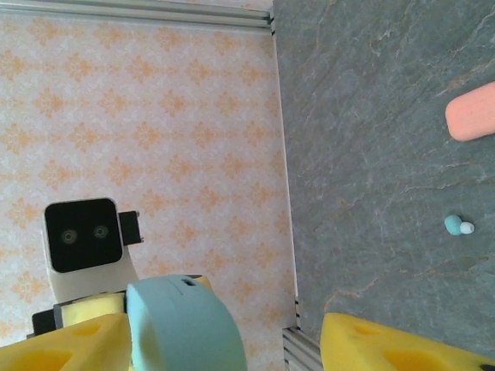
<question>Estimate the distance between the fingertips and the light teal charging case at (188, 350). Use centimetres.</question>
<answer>1.2 cm</answer>
